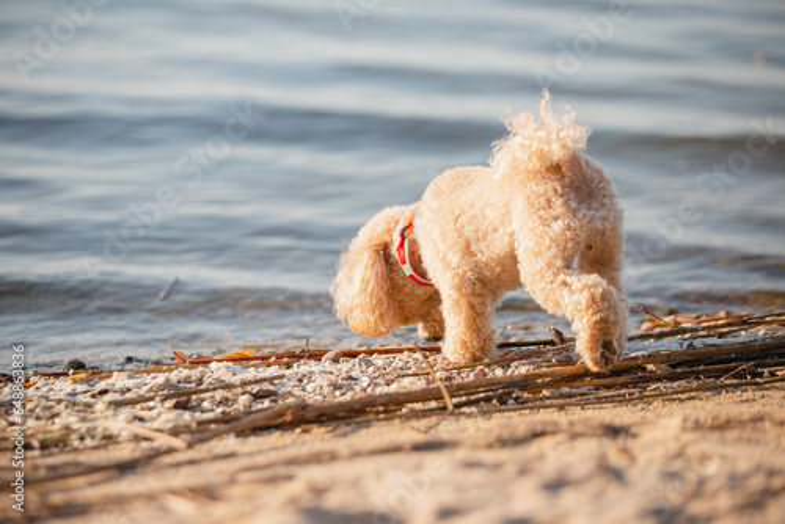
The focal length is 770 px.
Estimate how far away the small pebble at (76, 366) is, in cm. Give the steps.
Edges: (62, 369), (86, 366)
Actual span: about 16.6 cm
Span in pixels = sqrt((86 - 62)^2 + (369 - 366)^2) = 24 px
Distance = focal length * actual span / span in pixels = 770 * 16.6 / 24 = 532.6 cm
